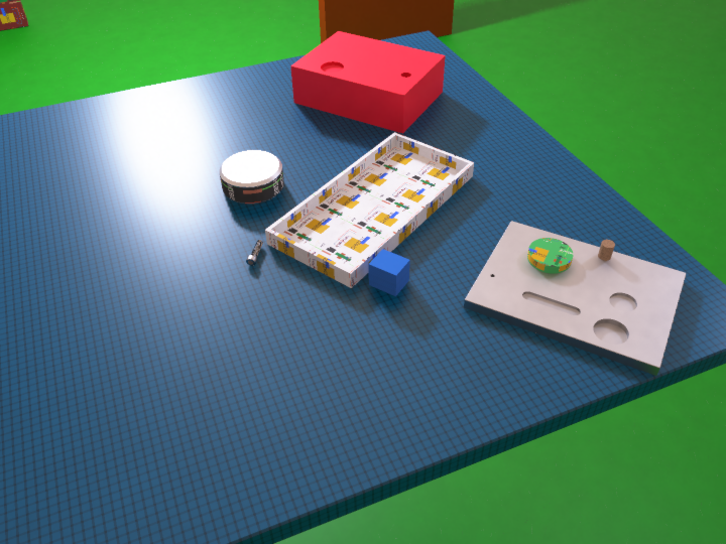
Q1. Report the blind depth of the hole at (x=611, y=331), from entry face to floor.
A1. roughly 7 millimeters

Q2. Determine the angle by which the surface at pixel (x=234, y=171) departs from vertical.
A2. roughly 90°

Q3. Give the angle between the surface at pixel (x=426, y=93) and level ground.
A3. roughly 90°

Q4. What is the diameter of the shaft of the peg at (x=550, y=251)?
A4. roughly 51 millimeters

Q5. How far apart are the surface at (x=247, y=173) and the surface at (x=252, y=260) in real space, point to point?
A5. roughly 148 millimeters

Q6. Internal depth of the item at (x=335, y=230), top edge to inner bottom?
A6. roughly 18 millimeters

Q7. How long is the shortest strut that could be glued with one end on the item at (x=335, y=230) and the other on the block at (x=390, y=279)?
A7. roughly 11 millimeters

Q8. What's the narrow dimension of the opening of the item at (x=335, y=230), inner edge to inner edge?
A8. roughly 124 millimeters

